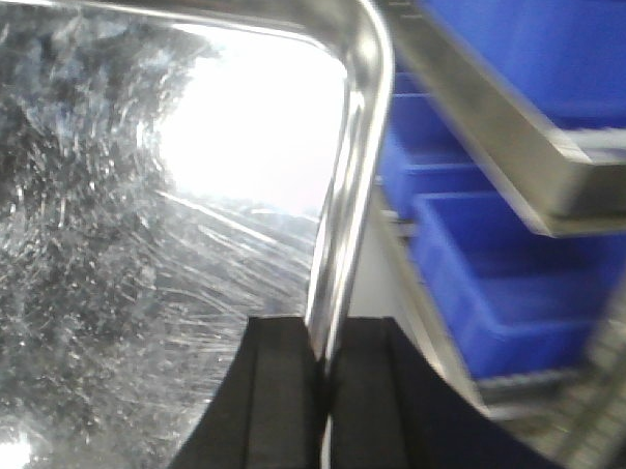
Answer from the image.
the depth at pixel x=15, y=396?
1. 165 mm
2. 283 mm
1
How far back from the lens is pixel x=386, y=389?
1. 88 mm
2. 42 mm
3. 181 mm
1
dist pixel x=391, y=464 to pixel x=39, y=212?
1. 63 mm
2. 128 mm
2
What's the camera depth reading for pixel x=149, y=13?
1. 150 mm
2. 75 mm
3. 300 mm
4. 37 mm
1
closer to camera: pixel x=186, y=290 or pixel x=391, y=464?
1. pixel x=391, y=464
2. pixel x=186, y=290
1
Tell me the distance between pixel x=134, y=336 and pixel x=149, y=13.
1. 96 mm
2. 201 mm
1
